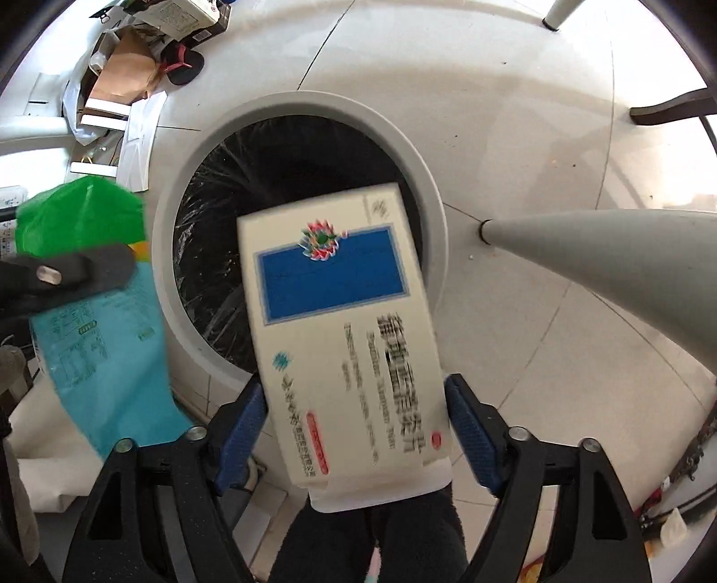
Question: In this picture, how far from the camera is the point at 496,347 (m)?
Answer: 0.473 m

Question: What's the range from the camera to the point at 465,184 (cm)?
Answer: 40.6 cm

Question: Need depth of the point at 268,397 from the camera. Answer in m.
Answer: 0.099 m

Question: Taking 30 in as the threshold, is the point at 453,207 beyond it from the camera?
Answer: No

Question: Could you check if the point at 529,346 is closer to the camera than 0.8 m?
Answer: Yes

